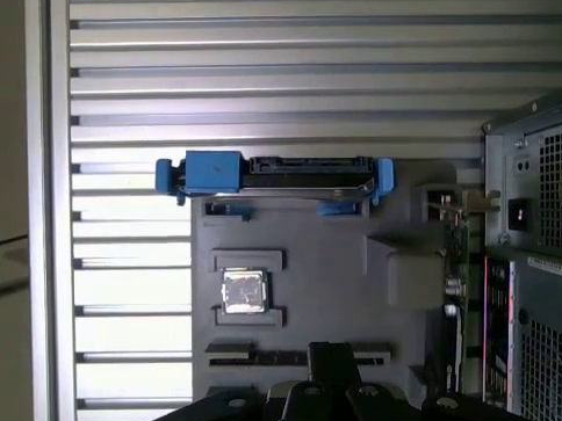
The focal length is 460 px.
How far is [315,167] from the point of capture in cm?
22.4

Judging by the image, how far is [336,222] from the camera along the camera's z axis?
37.0cm

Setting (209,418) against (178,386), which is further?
(178,386)

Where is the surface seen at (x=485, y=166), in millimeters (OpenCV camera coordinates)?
(167, -36, 366)

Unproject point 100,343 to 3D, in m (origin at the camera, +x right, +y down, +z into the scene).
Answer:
(-0.151, 0.112, 0.386)

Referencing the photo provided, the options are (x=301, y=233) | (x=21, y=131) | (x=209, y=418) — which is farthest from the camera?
(x=21, y=131)

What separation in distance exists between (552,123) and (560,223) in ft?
0.21

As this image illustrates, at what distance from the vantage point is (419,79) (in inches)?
14.78

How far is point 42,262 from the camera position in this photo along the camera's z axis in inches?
15.14

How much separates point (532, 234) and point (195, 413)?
0.975 ft

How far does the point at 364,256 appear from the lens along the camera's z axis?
14.55 inches

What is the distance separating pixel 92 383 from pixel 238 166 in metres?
0.27

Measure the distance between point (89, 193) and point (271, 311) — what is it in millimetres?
179

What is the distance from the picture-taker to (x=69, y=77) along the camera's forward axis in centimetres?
38.6

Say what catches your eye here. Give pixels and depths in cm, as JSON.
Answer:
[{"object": "ram", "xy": [463, 282], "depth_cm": 29.4}]

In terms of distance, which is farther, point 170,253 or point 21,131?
point 21,131

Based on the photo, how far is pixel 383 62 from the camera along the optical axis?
376 millimetres

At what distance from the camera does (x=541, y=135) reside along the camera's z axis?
0.31 m
